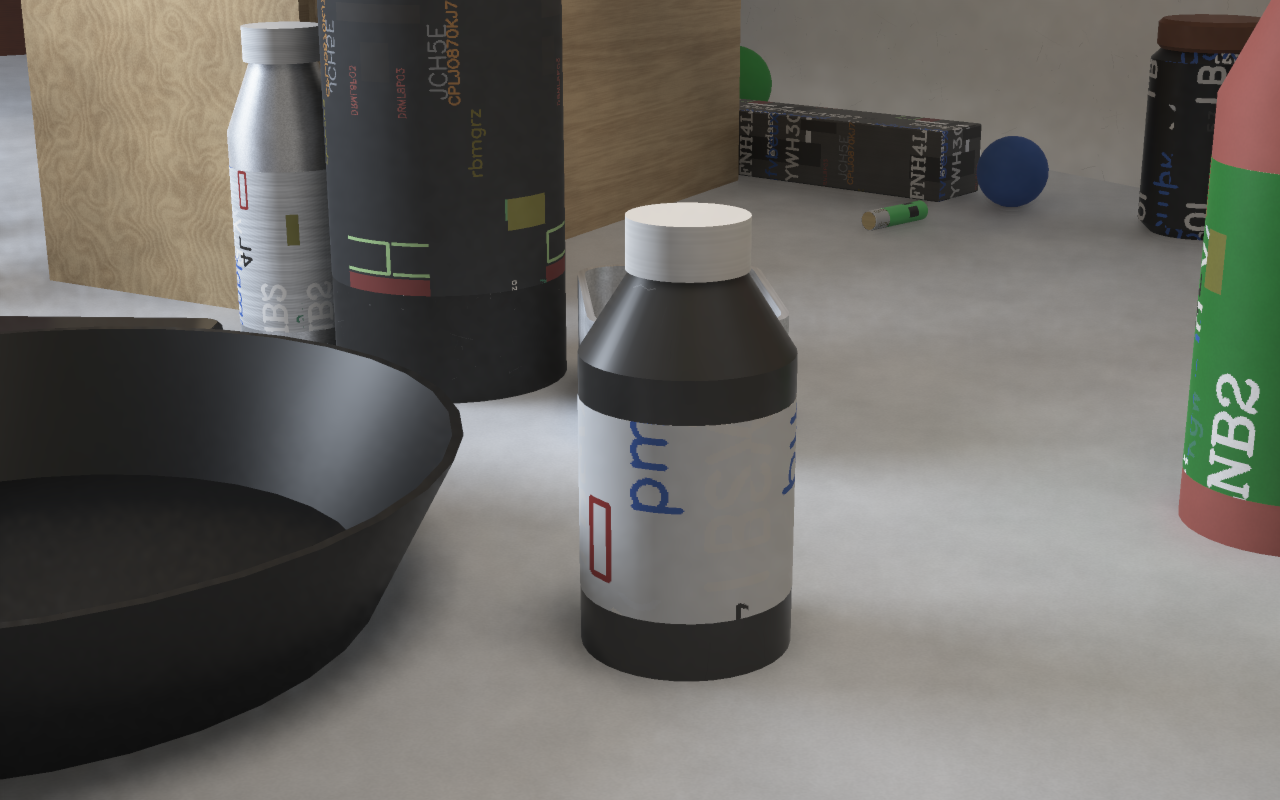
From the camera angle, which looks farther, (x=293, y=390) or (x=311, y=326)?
(x=311, y=326)

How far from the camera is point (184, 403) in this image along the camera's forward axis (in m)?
0.55

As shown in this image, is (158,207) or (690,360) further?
(158,207)

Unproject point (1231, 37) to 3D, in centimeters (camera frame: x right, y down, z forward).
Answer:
(29.4, -18.0, 87.0)

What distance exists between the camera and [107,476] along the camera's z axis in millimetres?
549

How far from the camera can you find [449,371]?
0.63 metres

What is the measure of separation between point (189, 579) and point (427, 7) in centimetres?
22.5

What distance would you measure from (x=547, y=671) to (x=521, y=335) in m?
0.23

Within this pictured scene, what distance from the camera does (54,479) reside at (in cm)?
54.7

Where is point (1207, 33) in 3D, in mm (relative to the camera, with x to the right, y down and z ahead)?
(282, -182, 872)

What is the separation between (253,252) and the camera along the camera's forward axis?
0.67m

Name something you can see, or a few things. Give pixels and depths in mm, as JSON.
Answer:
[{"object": "box", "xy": [859, 150], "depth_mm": 1032}, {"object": "ball", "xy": [1012, 171], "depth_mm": 968}]

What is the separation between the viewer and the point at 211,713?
395mm

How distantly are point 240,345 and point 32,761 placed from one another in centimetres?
20.3

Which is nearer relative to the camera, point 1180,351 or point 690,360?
point 690,360

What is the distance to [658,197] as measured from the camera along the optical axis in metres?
0.99

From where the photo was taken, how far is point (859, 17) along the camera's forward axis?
1.40m

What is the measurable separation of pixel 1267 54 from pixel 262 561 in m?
0.30
